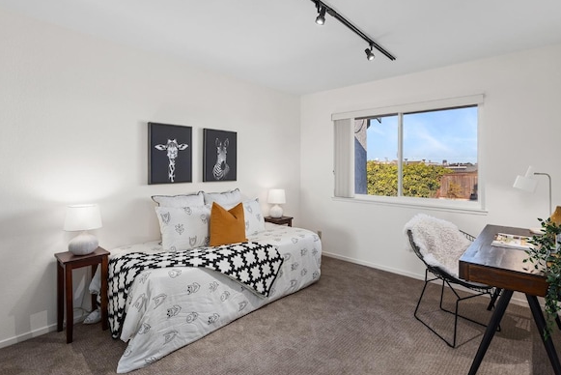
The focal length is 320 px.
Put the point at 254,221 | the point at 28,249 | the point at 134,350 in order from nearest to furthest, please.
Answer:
the point at 134,350
the point at 28,249
the point at 254,221

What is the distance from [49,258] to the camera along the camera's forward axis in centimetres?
259

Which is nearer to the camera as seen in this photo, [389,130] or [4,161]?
[4,161]

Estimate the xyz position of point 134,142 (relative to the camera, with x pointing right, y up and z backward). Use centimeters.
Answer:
(-143, 44, -312)

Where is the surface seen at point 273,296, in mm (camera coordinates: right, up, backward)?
(-64, -1063, -3088)

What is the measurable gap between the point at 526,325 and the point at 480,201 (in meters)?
1.27

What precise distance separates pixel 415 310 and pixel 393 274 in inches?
43.1

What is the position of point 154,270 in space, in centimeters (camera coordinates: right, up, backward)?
(-91, -60, -230)

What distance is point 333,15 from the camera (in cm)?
234

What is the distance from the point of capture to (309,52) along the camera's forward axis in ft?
10.3

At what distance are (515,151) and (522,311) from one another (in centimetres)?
152

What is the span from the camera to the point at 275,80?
413cm

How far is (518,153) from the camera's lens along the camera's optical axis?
310 cm

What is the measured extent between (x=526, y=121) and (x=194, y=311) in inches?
137

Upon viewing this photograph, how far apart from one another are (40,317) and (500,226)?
4.07 metres

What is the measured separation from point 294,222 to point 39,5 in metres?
3.77

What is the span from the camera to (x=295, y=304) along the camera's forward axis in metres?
3.06

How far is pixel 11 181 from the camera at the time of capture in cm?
240

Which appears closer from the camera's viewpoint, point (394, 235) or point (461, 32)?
point (461, 32)

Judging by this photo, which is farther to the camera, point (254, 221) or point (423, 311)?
point (254, 221)

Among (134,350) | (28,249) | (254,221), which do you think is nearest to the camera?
(134,350)

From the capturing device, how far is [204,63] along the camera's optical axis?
3.49 metres

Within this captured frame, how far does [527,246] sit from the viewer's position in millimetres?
2079
